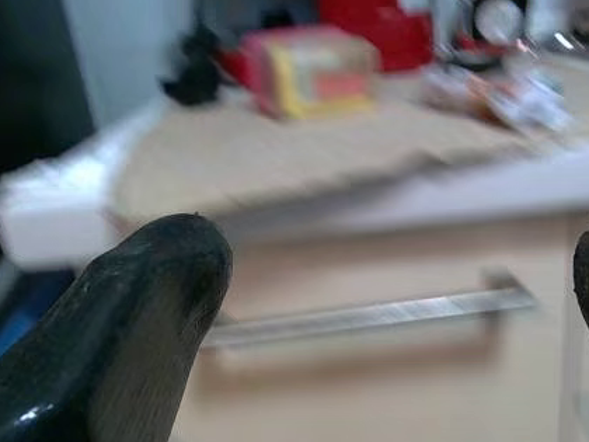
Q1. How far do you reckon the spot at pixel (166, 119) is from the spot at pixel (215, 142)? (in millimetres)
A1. 122 mm.

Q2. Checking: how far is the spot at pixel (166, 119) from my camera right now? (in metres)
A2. 0.511 m.

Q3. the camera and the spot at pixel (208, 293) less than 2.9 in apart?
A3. Nope.

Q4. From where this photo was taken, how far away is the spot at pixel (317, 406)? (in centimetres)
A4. 38.9 cm.

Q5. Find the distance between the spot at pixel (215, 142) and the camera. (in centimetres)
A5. 40.9 cm.

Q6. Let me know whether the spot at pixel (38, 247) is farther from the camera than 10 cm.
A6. Yep.

